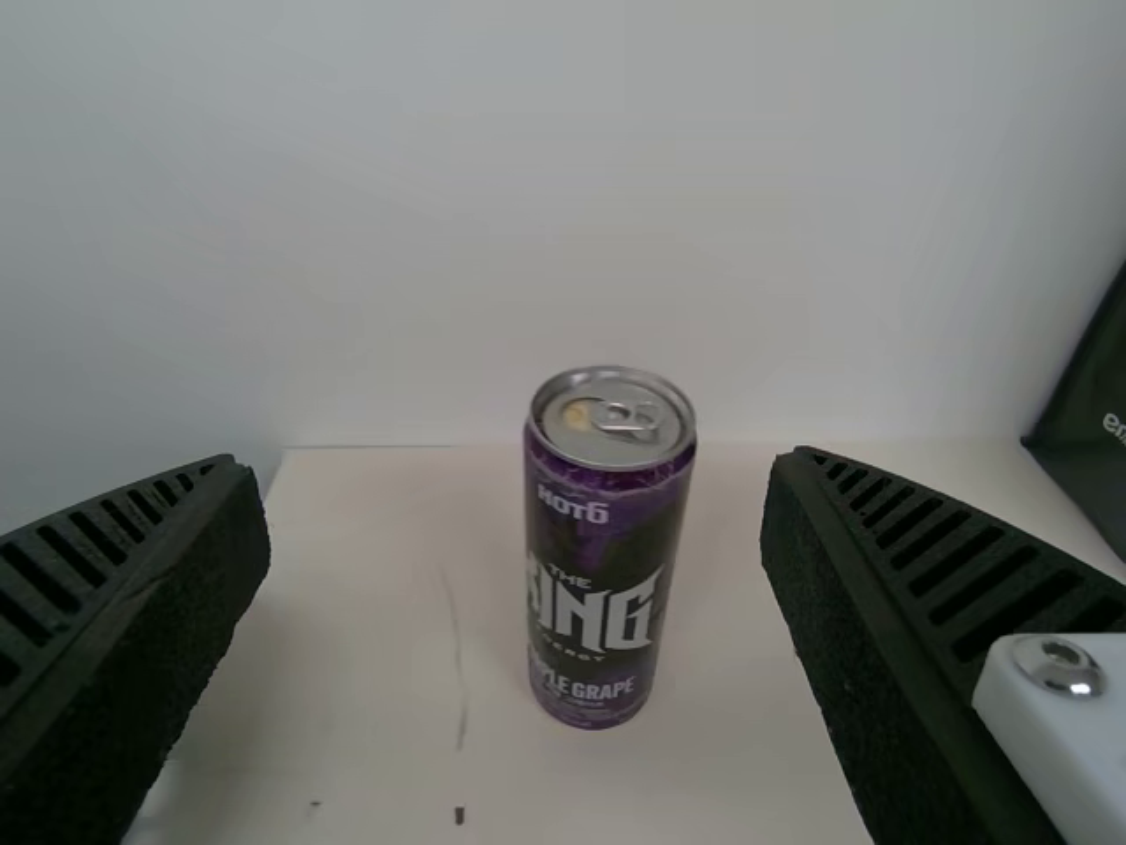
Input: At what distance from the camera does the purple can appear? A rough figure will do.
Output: Around 22 centimeters
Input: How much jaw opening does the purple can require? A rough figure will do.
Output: Around 5 centimeters
